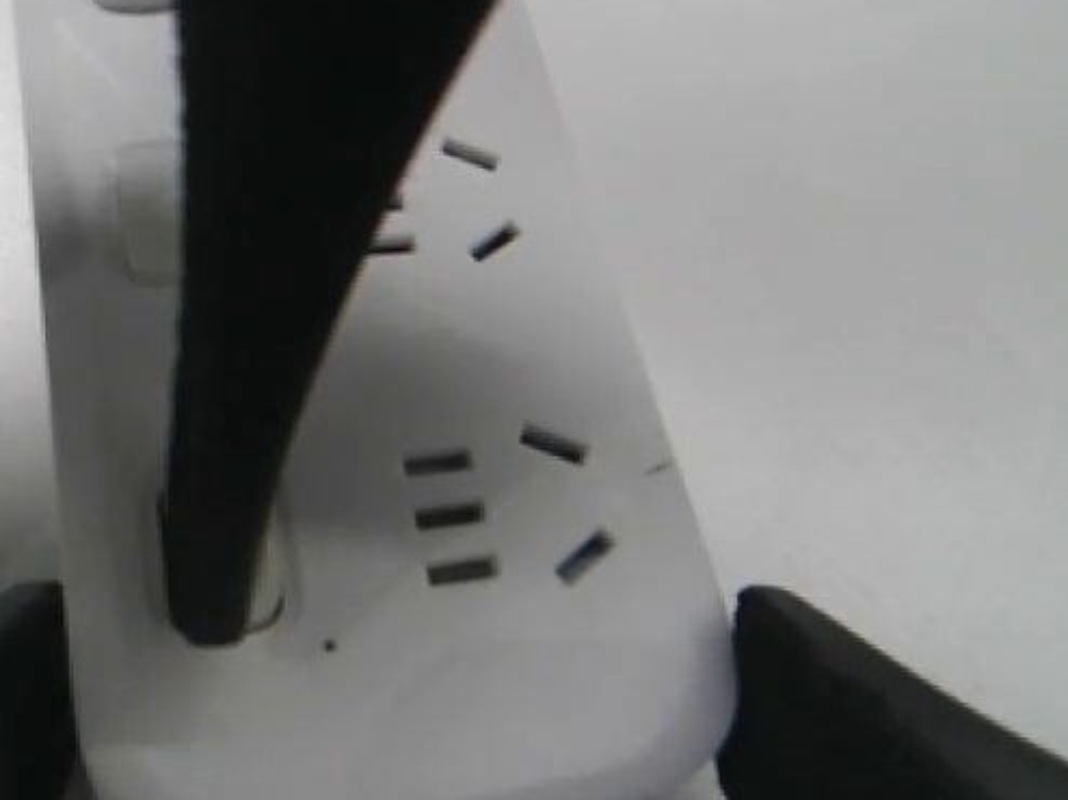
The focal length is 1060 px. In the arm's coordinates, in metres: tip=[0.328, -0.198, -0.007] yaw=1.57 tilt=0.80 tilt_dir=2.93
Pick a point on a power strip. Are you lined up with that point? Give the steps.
Power strip: pixel (420, 712)
Spot straight below the gripper: (408, 706)
Gap right in the image ≈ -0.002 m
Gap up in the image ≈ -0.003 m
Image right, in the arm's axes = (cos(yaw), sin(yaw)) = (cos(1.57), sin(1.57)) = (0.001, 1.000)
Image up, in the arm's axes = (-sin(yaw), cos(yaw)) = (-1.000, 0.001)
Move = gap right × image right + gap up × image up = -0.002 × (0.001, 1.000) + (-0.003) × (-1.000, 0.001) = (0.003, -0.002) m
New position = tip + move = (0.328, -0.198) + (0.003, -0.002) = (0.331, -0.200) m
Distance to move = √(0.003² + (-0.002)²) = 0.004 m
Lined up (within 0.02 m)? 0.004 < 0.02, so yes
